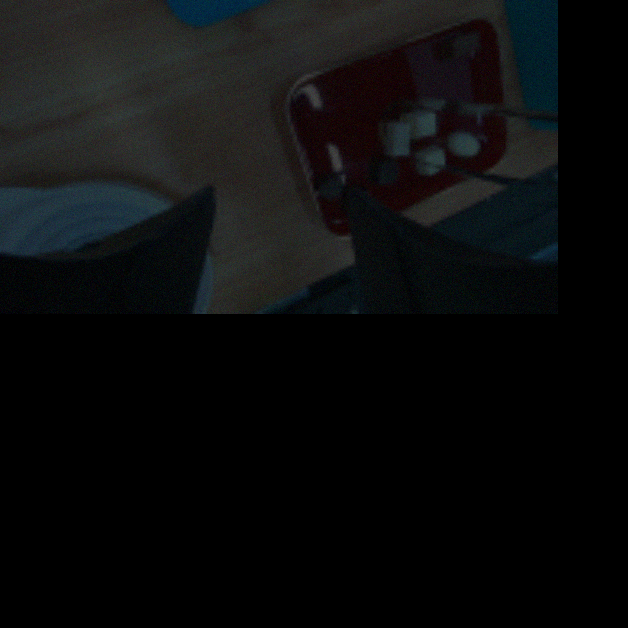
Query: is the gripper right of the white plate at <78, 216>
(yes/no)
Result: yes
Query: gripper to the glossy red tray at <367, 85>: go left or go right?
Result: right
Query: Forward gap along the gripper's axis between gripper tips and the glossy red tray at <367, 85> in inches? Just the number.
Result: 6.1
